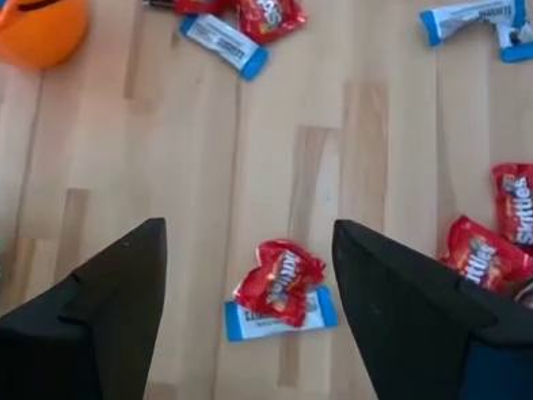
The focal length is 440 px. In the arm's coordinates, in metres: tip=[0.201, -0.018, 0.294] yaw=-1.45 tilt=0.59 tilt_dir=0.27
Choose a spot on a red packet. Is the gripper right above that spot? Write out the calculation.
Red packet: pixel (280, 282)
Going straight down, the gripper lands at: (258, 260)
Offset right in the image ≈ 0.019 m
Offset up in the image ≈ -0.019 m
Image right, in the arm's axes = (cos(yaw), sin(yaw)) = (cos(-1.45), sin(-1.45)) = (0.121, -0.993)
Image up, in the arm's axes = (-sin(yaw), cos(yaw)) = (0.993, 0.121)
Move = offset right · image right + offset up · image up = 0.019 · (0.121, -0.993) + (-0.019) · (0.993, 0.121) = (-0.017, -0.021) m
Goal = tip + move = (0.201, -0.018) + (-0.017, -0.021) = (0.184, -0.039) m
Length of the move = √((-0.017)² + (-0.021)²) = 0.027 m
Lined up (within 0.02 m)? 0.027 ≥ 0.02, so no
